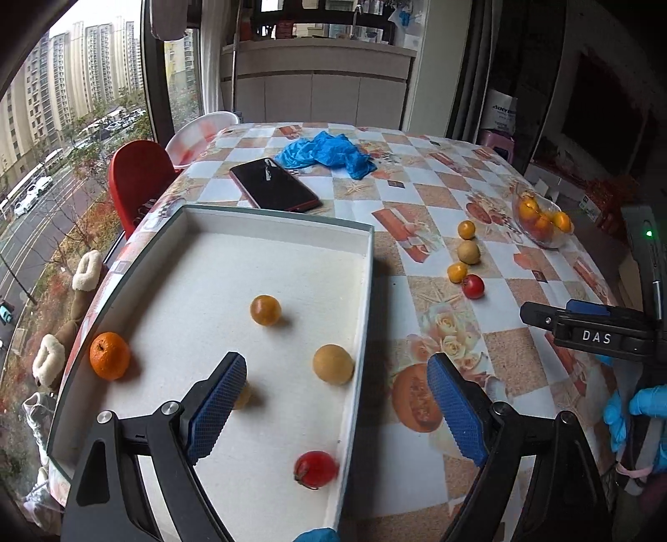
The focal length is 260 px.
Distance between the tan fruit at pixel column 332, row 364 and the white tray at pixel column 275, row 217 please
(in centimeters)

Somewhere around 15.1cm.

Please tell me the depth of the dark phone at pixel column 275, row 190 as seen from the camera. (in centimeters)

The camera is 31.0cm from the dark phone at pixel column 275, row 190.

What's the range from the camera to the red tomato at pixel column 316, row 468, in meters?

I'd say 0.115m.

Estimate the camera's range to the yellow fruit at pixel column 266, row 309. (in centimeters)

Close to 17.7cm.

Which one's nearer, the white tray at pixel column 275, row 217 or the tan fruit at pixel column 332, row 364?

The tan fruit is nearer the lens.

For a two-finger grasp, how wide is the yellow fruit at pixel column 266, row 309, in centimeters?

2.4cm

